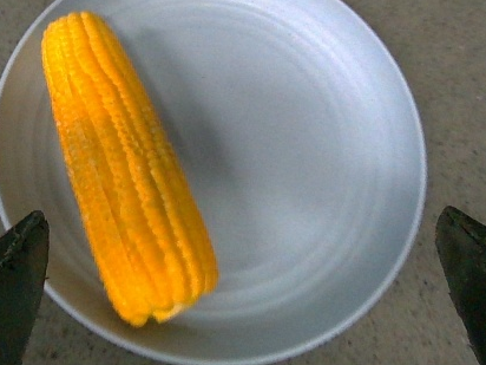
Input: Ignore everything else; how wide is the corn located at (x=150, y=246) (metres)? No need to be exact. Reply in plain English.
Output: The corn located at (x=150, y=246) is approximately 0.05 m in width.
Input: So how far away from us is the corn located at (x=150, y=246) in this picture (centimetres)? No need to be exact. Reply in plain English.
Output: The distance from the camera to the corn located at (x=150, y=246) is 19 cm.
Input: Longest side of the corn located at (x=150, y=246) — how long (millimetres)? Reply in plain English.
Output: The overall length of the corn located at (x=150, y=246) works out to 152 mm.
